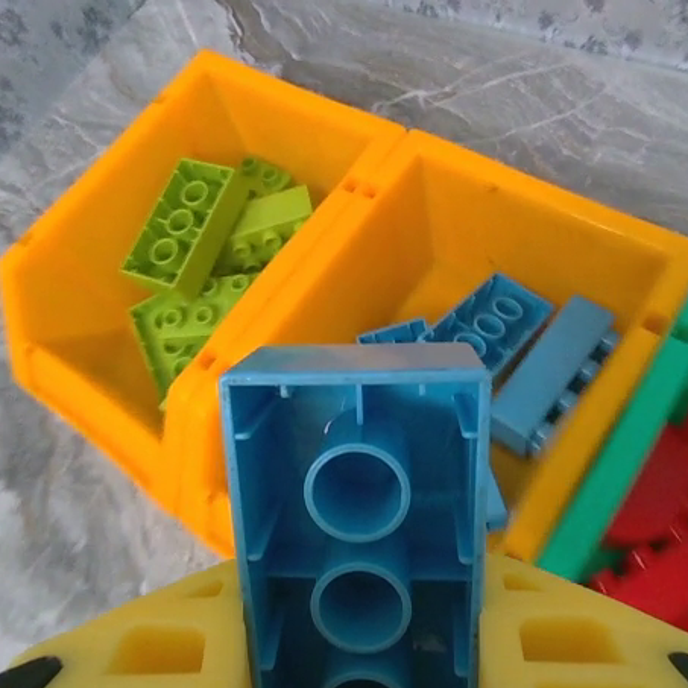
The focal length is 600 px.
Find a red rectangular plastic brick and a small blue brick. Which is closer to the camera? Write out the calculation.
Red rectangular plastic brick: pixel (675, 580), depth ≈ 19.3 cm
Small blue brick: pixel (545, 386), depth ≈ 22.7 cm
Depths: 19.3 < 22.7
Closer: red rectangular plastic brick
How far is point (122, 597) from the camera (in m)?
0.264
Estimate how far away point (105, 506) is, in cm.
28.4
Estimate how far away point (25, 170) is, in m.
0.394
